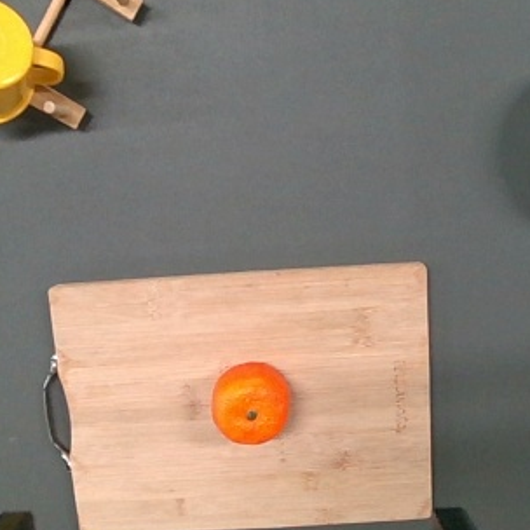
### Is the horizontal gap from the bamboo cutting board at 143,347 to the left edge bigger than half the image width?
no

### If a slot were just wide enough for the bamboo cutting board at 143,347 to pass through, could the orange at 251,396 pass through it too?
yes

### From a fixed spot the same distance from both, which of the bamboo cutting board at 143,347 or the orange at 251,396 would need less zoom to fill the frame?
the bamboo cutting board

